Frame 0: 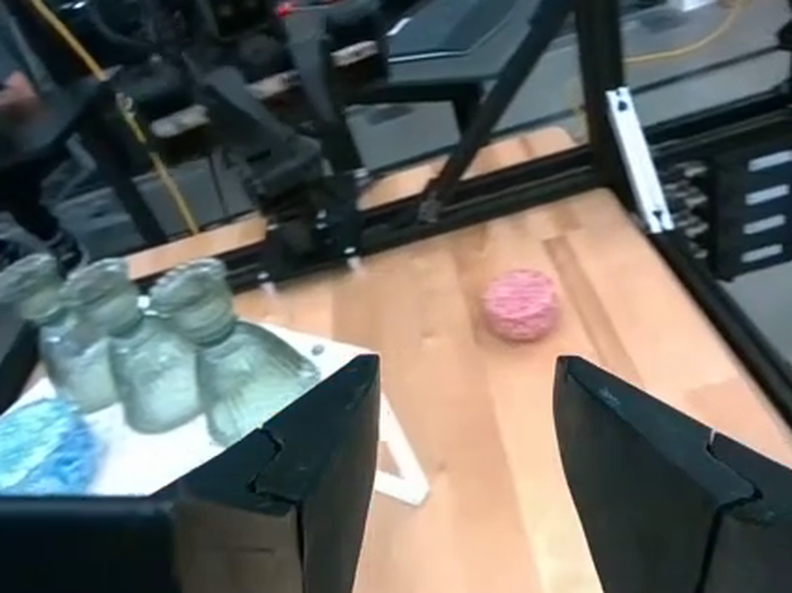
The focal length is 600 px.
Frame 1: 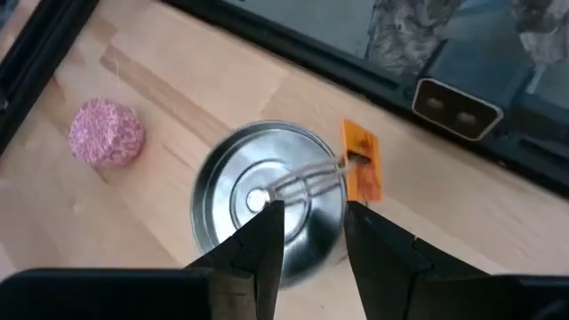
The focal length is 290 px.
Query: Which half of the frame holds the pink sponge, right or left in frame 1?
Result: left
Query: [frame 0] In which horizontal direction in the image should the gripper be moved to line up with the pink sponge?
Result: right
